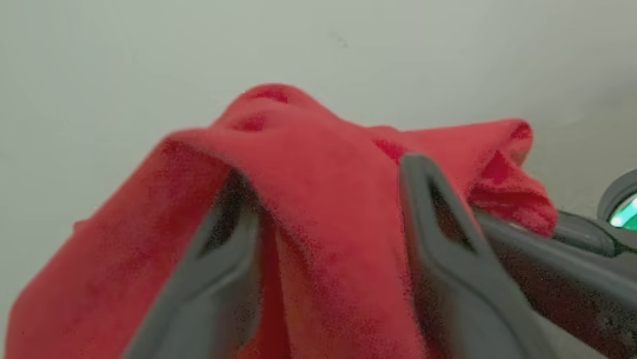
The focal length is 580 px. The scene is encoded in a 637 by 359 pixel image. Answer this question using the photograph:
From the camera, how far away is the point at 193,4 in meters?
0.651

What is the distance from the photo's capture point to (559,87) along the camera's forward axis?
110.3 centimetres

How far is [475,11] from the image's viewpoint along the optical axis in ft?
2.928

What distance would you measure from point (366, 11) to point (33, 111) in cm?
44.2

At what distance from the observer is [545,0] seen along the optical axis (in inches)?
38.30

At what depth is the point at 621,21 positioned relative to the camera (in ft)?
3.685

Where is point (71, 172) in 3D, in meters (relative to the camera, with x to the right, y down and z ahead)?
(-0.284, -0.008, 0.662)

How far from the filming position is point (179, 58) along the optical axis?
671 millimetres

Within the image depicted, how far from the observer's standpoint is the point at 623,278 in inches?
6.34

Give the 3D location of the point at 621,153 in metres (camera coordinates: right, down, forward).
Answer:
(0.356, -0.030, 0.668)

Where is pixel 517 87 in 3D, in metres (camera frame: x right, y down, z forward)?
(0.364, -0.168, 1.035)

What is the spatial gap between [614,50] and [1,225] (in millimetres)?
1134

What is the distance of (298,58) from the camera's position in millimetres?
758

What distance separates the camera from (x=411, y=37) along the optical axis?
2.777 ft
